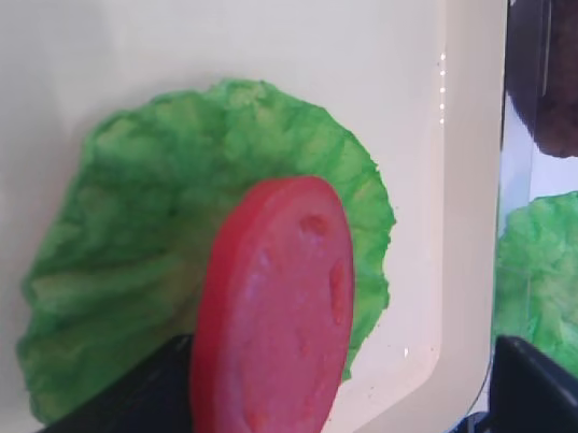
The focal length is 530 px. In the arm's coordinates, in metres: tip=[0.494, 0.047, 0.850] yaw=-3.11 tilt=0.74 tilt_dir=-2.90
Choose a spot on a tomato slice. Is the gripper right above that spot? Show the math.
Tomato slice: at (275, 323)
Going straight down, the gripper lands at: (310, 336)
Offset right in the picture ≈ -0.014 m
Offset up in the picture ≈ 0.008 m
Picture right, in the arm's axes = (cos(yaw), sin(yaw)) = (cos(-3.11), sin(-3.11)) = (-1.000, -0.032)
Picture up, in the arm's axes = (-sin(yaw), cos(yaw)) = (0.032, -1.000)
Move = offset right × picture right + offset up × picture up = -0.014 × (-1.000, -0.032) + 0.008 × (0.032, -1.000) = (0.014, -0.008) m
Goal = tip + move = (0.494, 0.047) + (0.014, -0.008) = (0.508, 0.039) m
Length of the move = √(0.014² + (-0.008)²) = 0.016 m
Lined up (within 0.02 m)? 0.016 < 0.02, so yes
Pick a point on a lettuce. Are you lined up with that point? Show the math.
Lettuce: at (141, 247)
Going straight down, the gripper lands at: (310, 336)
Offset right in the picture ≈ -0.026 m
Offset up in the picture ≈ 0.021 m
Picture right, in the arm's axes = (cos(yaw), sin(yaw)) = (cos(-3.11), sin(-3.11)) = (-1.000, -0.032)
Picture up, in the arm's axes = (-sin(yaw), cos(yaw)) = (0.032, -1.000)
Move = offset right × picture right + offset up × picture up = -0.026 × (-1.000, -0.032) + 0.021 × (0.032, -1.000) = (0.027, -0.020) m
Goal = tip + move = (0.494, 0.047) + (0.027, -0.020) = (0.521, 0.027) m
Length of the move = √(0.027² + (-0.020)²) = 0.034 m
Lined up (within 0.02 m)? 0.034 ≥ 0.02, so no
